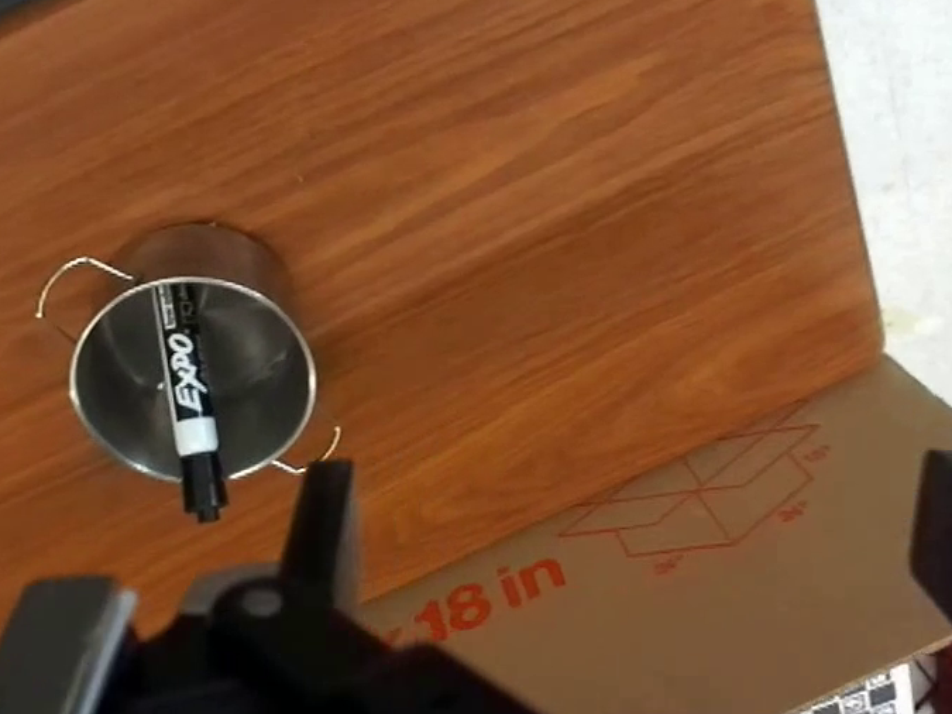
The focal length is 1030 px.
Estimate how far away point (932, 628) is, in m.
0.43
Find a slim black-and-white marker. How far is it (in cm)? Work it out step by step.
Location: (175, 305)
Edges: (171, 284), (209, 520)
Span in pixels = sqrt((209 - 171)^2 + (520 - 284)^2) = 239 px
Actual span: about 9.6 cm
Distance from the camera = focal length * actual span / span in pixels = 1030 * 9.6 / 239 = 41.4 cm
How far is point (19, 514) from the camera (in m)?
0.49
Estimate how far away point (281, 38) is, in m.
0.41
